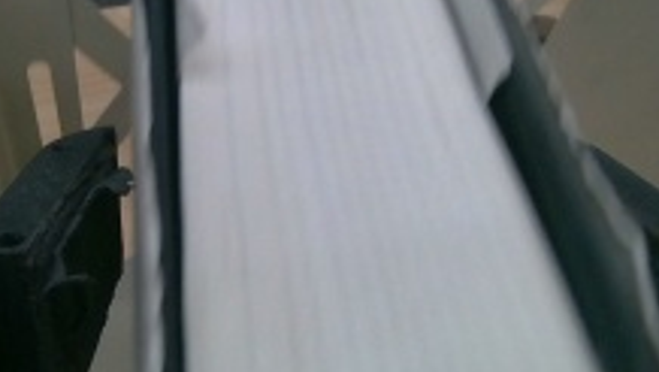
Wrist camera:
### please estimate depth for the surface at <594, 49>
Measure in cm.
25.0 cm

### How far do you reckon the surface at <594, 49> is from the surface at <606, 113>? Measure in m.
0.024 m

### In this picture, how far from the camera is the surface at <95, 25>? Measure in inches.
7.1 in

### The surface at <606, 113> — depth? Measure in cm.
25.4 cm

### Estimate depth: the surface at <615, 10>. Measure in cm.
23.7 cm

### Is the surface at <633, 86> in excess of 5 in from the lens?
yes

